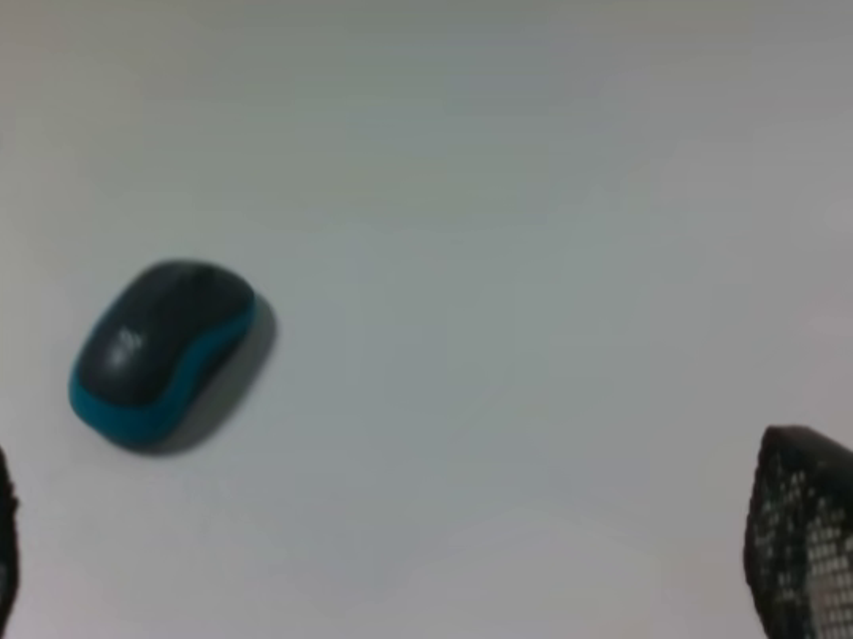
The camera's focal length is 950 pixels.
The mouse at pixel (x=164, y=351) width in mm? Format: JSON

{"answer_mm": 54}

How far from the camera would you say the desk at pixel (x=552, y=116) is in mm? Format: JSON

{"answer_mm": 556}

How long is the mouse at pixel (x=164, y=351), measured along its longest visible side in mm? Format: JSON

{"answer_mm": 92}

